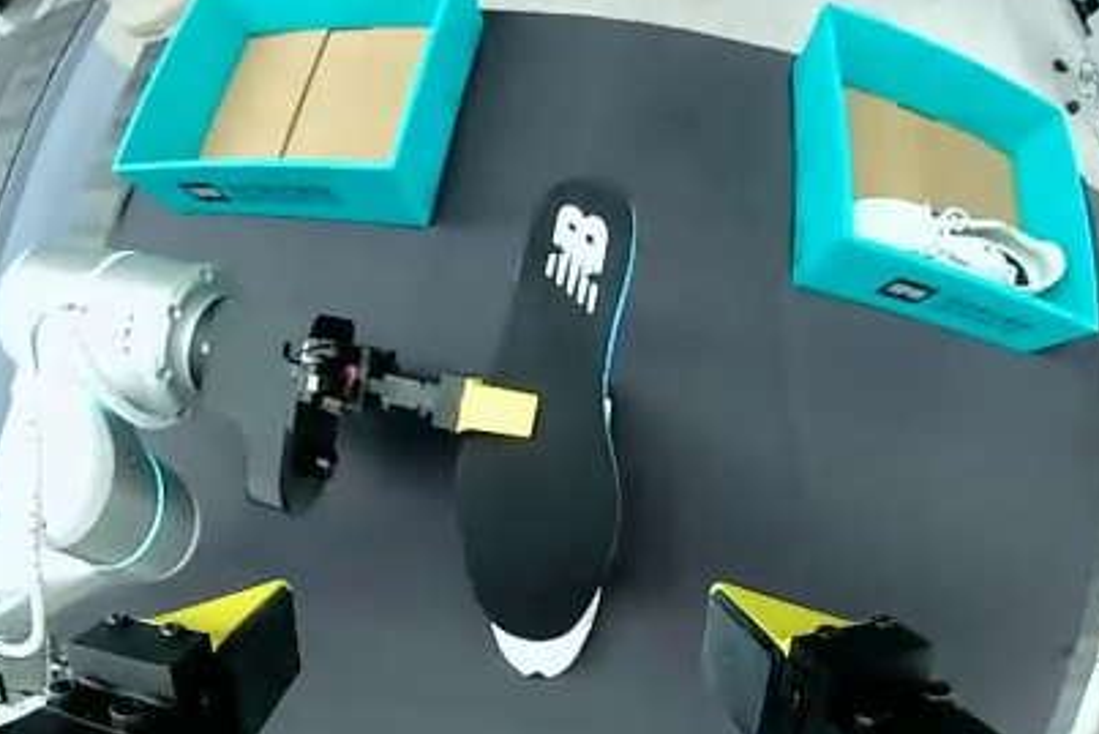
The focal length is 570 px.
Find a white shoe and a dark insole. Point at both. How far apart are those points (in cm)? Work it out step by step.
White shoe: pixel (985, 246), depth ≈ 45.1 cm
Dark insole: pixel (535, 503), depth ≈ 29.8 cm
Gap in the image plane ≈ 55.5 cm
Depth gap = 45.1 - 29.8 = 15.3 cm
Total distance = sqrt(gap in the image plane^2 + depth gap^2) = sqrt(55.5^2 + 15.3^2) = 57.6 cm
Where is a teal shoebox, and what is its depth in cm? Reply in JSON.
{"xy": [857, 53], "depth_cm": 49.5}
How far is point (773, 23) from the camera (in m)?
1.422
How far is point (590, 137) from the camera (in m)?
0.594
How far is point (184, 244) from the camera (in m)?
0.647
